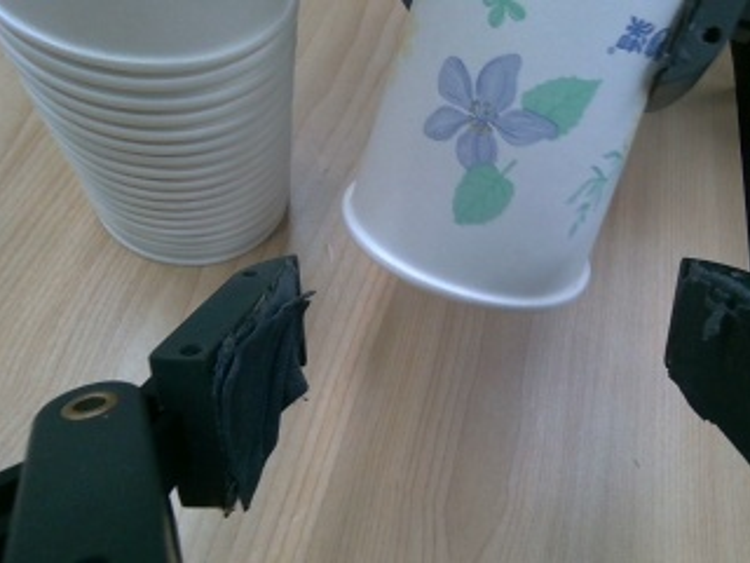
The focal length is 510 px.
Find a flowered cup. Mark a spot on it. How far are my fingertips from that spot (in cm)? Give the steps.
Where the fingertips would meet: at (481, 290), depth ≈ 11.2 cm
Flowered cup: at (474, 205), depth ≈ 10.8 cm
Ahead = object depth − fingertip depth = 10.8 − 11.2 = -0.4 cm
Right of the fingertips ≈ -0.2 cm
Down from the fingertips ≈ -1.8 cm
Total distance = √(ahead² + right² + down²) = √((-0.4)² + (-0.2)² + (-1.8)²) = 1.9 cm
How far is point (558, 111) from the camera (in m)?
0.098
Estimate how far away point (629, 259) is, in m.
0.250
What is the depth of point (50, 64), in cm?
11.2
